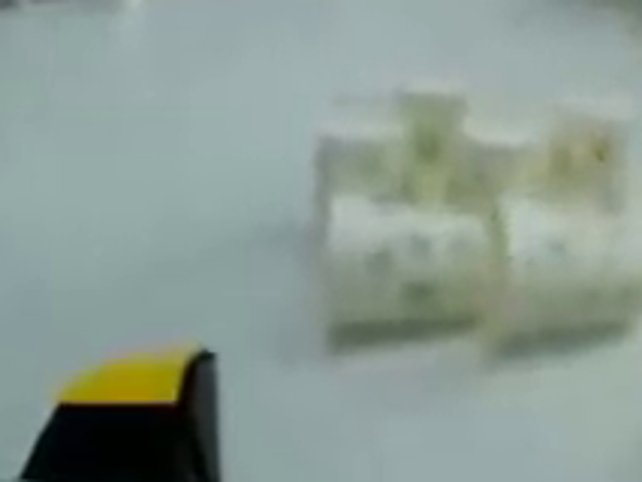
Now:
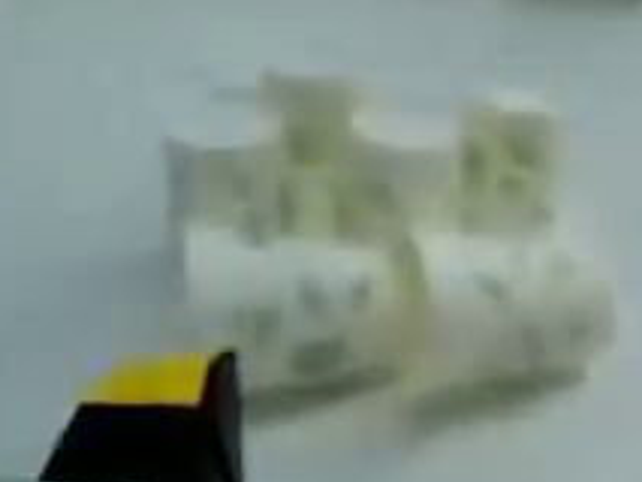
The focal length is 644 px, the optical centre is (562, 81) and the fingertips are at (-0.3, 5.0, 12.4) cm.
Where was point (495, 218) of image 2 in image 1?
[572, 200]
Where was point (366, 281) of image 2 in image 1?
[462, 240]
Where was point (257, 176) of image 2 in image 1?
[386, 161]
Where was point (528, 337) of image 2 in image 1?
[586, 296]
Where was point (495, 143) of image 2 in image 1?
[578, 142]
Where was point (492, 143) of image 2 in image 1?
[576, 142]
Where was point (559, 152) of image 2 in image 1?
[630, 149]
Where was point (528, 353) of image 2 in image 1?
[584, 309]
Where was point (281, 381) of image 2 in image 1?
[389, 315]
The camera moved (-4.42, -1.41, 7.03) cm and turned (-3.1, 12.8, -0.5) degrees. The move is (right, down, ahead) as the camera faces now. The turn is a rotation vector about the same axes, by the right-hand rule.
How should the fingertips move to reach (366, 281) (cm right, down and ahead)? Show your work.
Match in image 1: (462, 240)
Lens distortion: too large to triangulate
Estimated depth ≈ 22.5 cm
Right of the camera ≈ -7.4 cm
Down from the camera ≈ 7.5 cm
Offset = (right, down, depth) - fingertips = (-7.4, 7.5, 22.5) - (-0.3, 5.0, 12.4) = (-7.1, 2.5, 10.1) cm
Would the fingertips close on that exact spot? no
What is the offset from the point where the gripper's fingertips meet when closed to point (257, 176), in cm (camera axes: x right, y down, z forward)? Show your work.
Match in image 1: (386, 161)
Lens distortion: too large to triangulate
Estimated depth ≈ 24.1 cm
Right of the camera ≈ -12.5 cm
Down from the camera ≈ 3.9 cm
Offset = (right, down, depth) - fingertips = (-12.5, 3.9, 24.1) - (-0.3, 5.0, 12.4) = (-12.2, -1.1, 11.7) cm
Would the fingertips close on that exact spot? no
